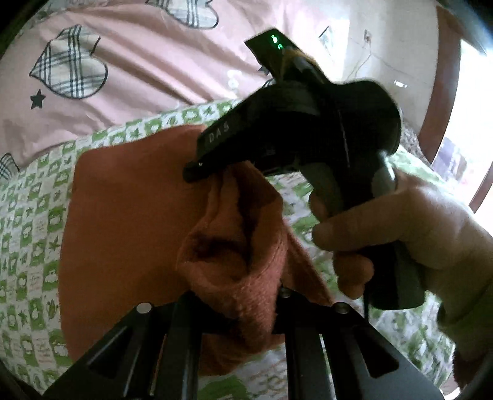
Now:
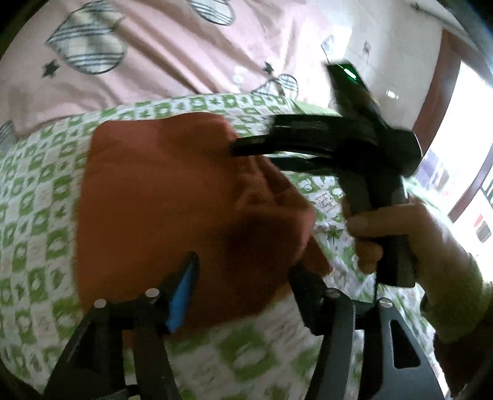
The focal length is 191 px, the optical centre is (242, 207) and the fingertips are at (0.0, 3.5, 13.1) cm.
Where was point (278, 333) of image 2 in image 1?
[265, 386]
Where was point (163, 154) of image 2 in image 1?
[145, 175]
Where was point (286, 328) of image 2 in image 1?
[275, 381]
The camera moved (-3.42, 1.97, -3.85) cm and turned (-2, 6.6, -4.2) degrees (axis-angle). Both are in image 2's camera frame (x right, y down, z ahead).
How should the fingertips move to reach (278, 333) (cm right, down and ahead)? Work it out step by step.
Same point in image 1: (265, 386)
Lens distortion: too large to triangulate
Depth ≈ 13.3 cm
Right of the camera ≈ 3.0 cm
Down from the camera ≈ 10.6 cm
Offset = (right, down, depth) − fingertips = (3.0, 10.6, 13.3) − (0.0, 3.5, 13.1) = (3.0, 7.1, 0.2) cm
Between the fingers? no
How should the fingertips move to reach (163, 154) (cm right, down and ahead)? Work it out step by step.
Same point in image 1: (145, 175)
Lens distortion: too large to triangulate
Depth ≈ 21.7 cm
Right of the camera ≈ -9.8 cm
Down from the camera ≈ -6.5 cm
Offset = (right, down, depth) − fingertips = (-9.8, -6.5, 21.7) − (0.0, 3.5, 13.1) = (-9.8, -10.0, 8.6) cm
Between the fingers? no
